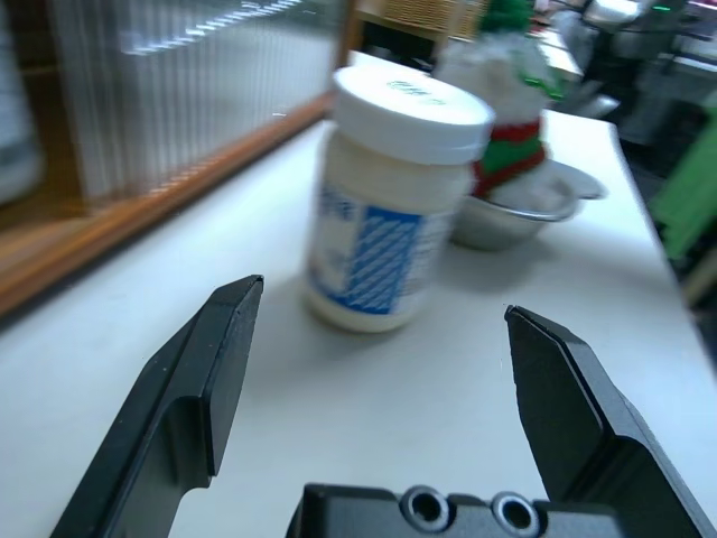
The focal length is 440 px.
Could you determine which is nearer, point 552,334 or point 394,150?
point 552,334

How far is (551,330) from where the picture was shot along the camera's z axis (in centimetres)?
9.3

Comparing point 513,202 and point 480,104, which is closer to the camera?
point 480,104

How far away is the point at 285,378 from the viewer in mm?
189

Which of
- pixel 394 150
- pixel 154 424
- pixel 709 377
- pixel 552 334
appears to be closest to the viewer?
pixel 154 424

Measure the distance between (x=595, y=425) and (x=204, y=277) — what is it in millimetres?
197

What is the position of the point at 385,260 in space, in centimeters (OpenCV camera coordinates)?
(1.2, -0.4, 19.1)

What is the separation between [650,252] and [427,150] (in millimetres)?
275

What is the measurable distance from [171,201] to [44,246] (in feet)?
0.259

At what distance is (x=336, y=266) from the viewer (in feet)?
0.652

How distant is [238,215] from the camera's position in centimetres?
28.2

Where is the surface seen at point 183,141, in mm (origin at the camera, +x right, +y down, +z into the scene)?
(-105, -77, 263)

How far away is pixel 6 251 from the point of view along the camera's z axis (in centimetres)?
18.2

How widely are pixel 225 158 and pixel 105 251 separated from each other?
0.112 m

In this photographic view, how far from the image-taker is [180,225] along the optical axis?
0.259 m

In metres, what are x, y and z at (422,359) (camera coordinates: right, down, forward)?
(0.031, 0.042, 0.210)

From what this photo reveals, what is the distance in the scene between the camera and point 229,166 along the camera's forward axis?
1.027 ft

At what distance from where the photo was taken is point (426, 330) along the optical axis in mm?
228

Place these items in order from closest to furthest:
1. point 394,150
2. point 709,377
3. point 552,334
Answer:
point 552,334
point 394,150
point 709,377

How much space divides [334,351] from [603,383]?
14.0cm

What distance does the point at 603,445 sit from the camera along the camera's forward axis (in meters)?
0.071

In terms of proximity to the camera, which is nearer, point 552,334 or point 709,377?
point 552,334

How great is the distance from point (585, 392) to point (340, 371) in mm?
132
